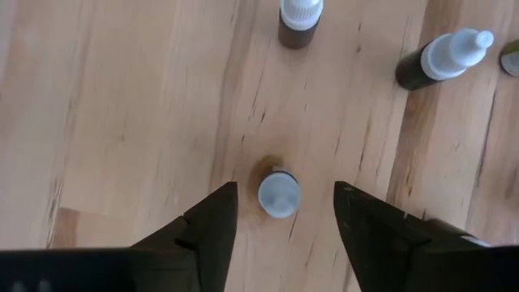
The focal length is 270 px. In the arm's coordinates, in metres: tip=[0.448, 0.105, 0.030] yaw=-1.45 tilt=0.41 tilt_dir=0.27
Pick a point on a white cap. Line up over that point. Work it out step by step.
White cap: pixel (279, 195)
Spot straight below the gripper: (290, 191)
Offset right in the image ≈ -0.004 m
Offset up in the image ≈ -0.002 m
Image right, in the arm's axes = (cos(yaw), sin(yaw)) = (cos(-1.45), sin(-1.45)) = (0.121, -0.993)
Image up, in the arm's axes = (-sin(yaw), cos(yaw)) = (0.993, 0.121)
Move = offset right × image right + offset up × image up = -0.004 × (0.121, -0.993) + (-0.002) × (0.993, 0.121) = (-0.002, 0.004) m
Target = tip + move = (0.448, 0.105) + (-0.002, 0.004) = (0.446, 0.109) m
Length of the move = √((-0.002)² + 0.004²) = 0.004 m
Lined up before the move (within 0.02 m)? 0.004 < 0.02, so yes
